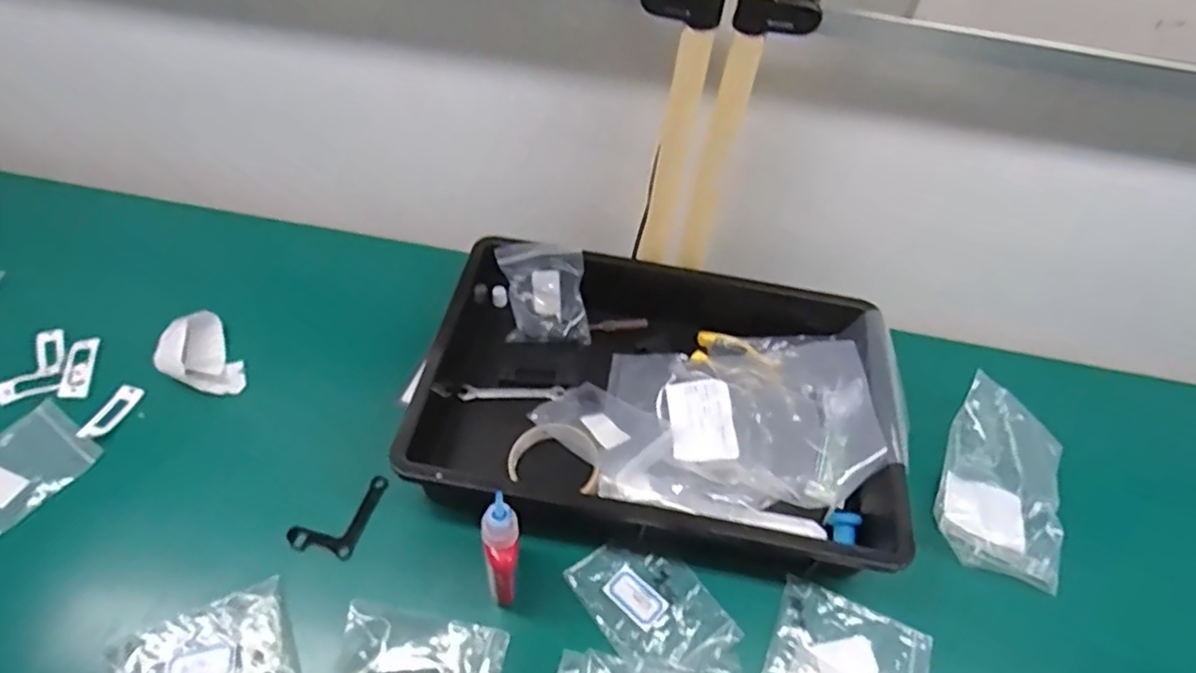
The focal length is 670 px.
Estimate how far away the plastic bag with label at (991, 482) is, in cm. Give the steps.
Opposite edges: (981, 369), (981, 569)
True size ≈ 19.6 cm
Size in pixels = 569 − 369 = 200 px
Depth = focal length × true size ÷ size in pixels = 670 × 19.6 ÷ 200 = 65.7 cm
